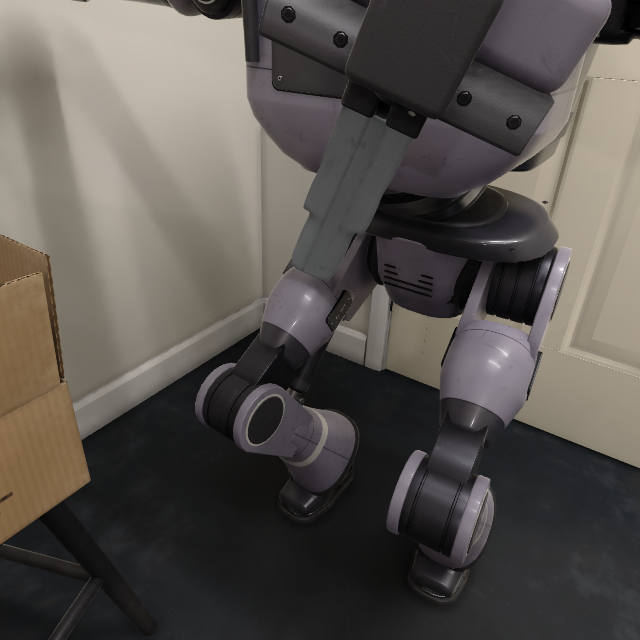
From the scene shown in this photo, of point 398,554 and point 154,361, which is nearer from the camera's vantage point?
point 398,554

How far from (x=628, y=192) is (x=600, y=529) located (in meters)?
0.689

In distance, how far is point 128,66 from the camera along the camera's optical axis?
1069mm

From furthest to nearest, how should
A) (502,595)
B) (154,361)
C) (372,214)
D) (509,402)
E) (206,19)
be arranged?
(154,361) > (206,19) > (502,595) > (509,402) > (372,214)

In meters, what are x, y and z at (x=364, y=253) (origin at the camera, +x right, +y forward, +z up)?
(0.073, 0.858, 0.109)

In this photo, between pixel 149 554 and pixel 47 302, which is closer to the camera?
pixel 47 302

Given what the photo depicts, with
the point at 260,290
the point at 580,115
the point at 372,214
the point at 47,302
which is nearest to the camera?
the point at 372,214

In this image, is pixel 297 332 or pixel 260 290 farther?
pixel 260 290

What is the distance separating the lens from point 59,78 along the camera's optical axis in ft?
3.155

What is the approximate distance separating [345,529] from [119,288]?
73.5 centimetres

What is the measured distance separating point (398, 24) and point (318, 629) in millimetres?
958

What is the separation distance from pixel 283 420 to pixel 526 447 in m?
0.743

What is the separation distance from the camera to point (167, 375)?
1.432 metres

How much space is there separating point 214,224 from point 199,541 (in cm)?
79.9

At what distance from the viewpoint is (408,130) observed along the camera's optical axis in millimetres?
185

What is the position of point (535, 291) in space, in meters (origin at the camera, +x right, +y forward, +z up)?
(0.299, 0.730, 0.040)

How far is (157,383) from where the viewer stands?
1409mm

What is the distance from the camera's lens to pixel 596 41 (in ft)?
1.527

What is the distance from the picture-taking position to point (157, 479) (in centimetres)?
115.5

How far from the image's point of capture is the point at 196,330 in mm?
1496

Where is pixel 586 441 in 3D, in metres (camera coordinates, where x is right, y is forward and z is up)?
(0.652, 1.287, -0.297)

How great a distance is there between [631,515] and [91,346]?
49.07 inches

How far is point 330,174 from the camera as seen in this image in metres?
0.202
